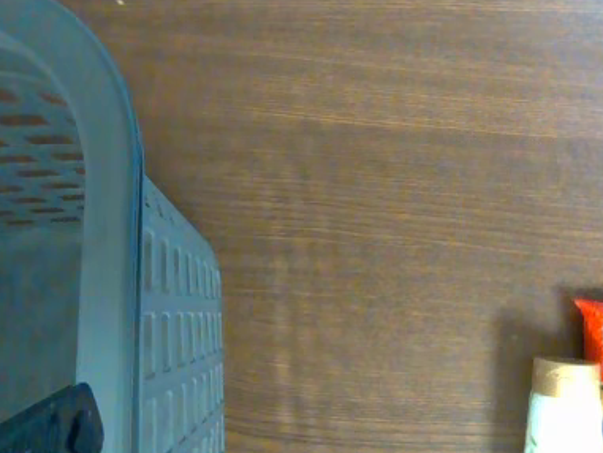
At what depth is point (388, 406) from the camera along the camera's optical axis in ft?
1.342

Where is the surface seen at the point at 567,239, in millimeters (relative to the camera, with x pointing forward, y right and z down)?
(413, 225, 11)

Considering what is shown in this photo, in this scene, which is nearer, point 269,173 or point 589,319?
point 589,319

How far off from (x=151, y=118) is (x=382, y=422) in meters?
0.331

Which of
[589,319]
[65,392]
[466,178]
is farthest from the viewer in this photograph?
[466,178]

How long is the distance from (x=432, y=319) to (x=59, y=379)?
12.20 inches

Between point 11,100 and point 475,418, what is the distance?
375mm

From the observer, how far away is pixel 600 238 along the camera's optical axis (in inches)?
16.11

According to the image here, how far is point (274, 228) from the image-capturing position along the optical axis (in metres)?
0.446

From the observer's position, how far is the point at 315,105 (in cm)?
46.1

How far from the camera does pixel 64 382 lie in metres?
0.439

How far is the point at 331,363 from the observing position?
0.421 m

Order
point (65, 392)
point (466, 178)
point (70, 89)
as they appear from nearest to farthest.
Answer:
point (65, 392), point (70, 89), point (466, 178)

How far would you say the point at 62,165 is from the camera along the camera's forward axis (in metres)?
0.335

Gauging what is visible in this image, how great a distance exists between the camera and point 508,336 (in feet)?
1.331

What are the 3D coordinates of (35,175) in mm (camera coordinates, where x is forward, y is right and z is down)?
(348, -169, -33)

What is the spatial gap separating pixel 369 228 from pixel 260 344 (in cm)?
13.2

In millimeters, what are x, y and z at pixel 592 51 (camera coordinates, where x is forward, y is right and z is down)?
(437, 263, -158)

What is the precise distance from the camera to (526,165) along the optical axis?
0.427 meters

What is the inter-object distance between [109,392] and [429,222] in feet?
1.056

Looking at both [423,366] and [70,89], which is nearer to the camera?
[70,89]

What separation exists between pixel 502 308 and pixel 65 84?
35.5cm

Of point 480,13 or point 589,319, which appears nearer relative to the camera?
point 589,319
